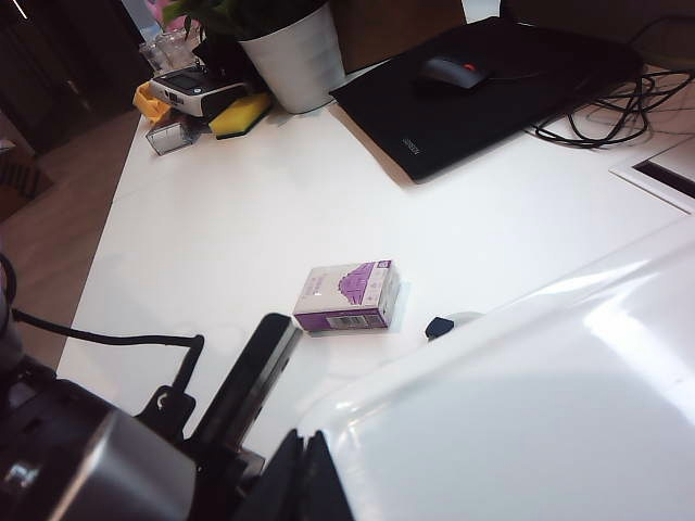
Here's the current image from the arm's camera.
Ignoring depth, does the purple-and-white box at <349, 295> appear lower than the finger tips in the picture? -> No.
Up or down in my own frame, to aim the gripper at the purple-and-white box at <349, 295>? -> Shift down.
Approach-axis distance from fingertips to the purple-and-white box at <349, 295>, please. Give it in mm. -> That'd be 251mm.
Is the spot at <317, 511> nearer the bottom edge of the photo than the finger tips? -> Yes.
